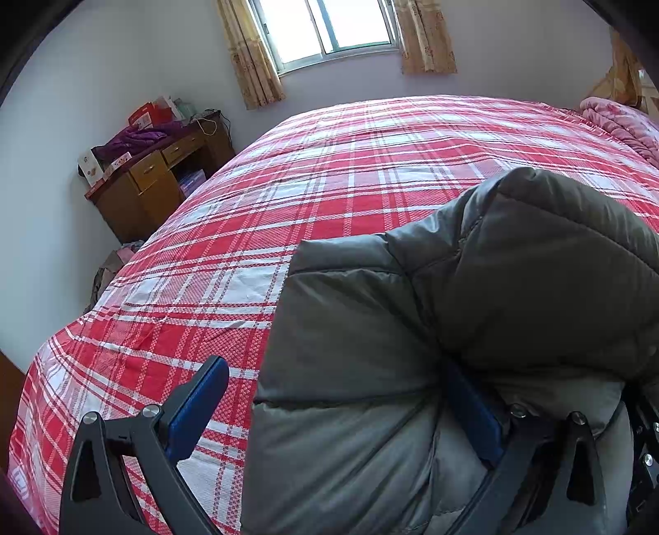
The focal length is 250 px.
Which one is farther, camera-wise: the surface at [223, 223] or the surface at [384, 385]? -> the surface at [223, 223]
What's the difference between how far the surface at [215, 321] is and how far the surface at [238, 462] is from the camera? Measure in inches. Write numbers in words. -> three inches
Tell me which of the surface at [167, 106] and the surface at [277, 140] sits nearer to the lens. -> the surface at [277, 140]
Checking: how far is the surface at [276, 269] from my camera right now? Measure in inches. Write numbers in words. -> eight inches
